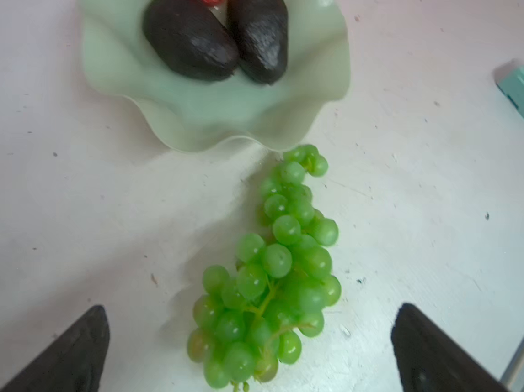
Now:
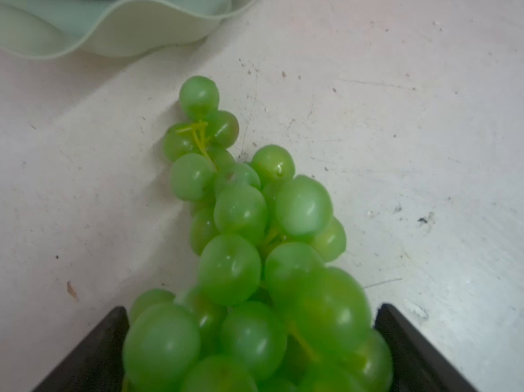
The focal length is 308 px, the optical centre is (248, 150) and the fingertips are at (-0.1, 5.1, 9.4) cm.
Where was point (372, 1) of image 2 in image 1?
[359, 128]
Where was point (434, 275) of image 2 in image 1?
[358, 314]
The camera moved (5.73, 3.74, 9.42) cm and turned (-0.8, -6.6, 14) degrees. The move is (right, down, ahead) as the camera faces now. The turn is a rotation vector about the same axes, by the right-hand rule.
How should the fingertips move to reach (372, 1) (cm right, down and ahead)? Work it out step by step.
Match in image 1: (359, 128)
Lens distortion: small, but non-square pixels can throw off triangulation
Estimated depth ≈ 20.7 cm
Right of the camera ≈ 8.3 cm
Down from the camera ≈ -9.4 cm
From the fingertips = (right, down, depth) − fingertips = (8.3, -9.4, 20.7) − (-0.1, 5.1, 9.4) = (8.4, -14.5, 11.3) cm
If I closed now, would that point be between the fingertips? no
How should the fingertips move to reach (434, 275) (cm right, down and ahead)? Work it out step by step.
Match in image 1: (358, 314)
Lens distortion: small
With the camera's turn undone = (358, 314) rotated by (0.8, 6.6, -14) degrees = (437, 280)
Shift in y = 280 − 275 = 5 px, too small to triangulate
Estimated depth ≈ 13.5 cm
Right of the camera ≈ 8.1 cm
Down from the camera ≈ 5.1 cm
From the fingertips = (right, down, depth) − fingertips = (8.1, 5.1, 13.5) − (-0.1, 5.1, 9.4) = (8.2, 0.0, 4.1) cm
If I closed now, would that point be between the fingertips? no
